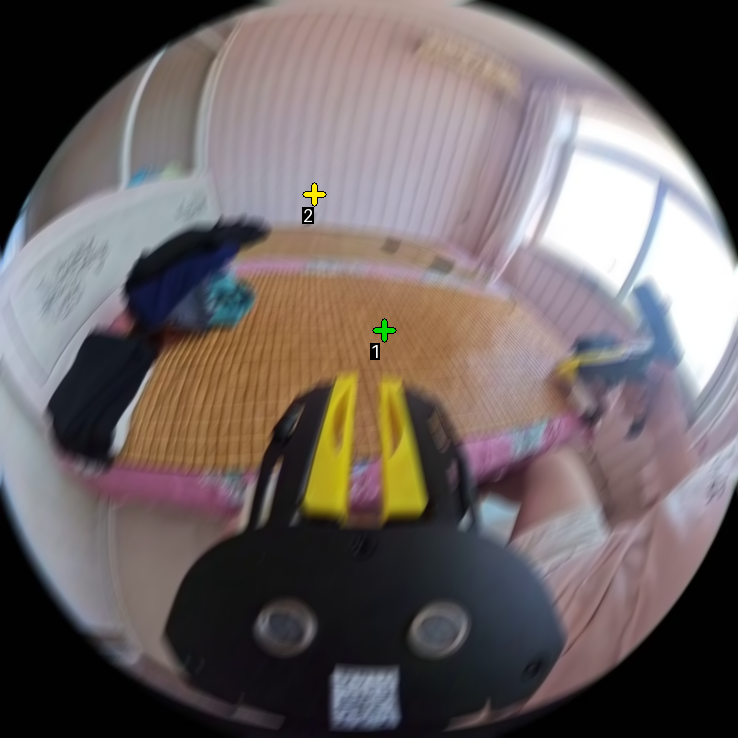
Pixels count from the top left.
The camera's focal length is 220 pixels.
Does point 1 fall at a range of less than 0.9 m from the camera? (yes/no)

Yes.

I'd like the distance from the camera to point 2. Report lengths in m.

Approximately 1.324 m.

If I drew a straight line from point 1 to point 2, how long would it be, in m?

Approximately 1.585 m.

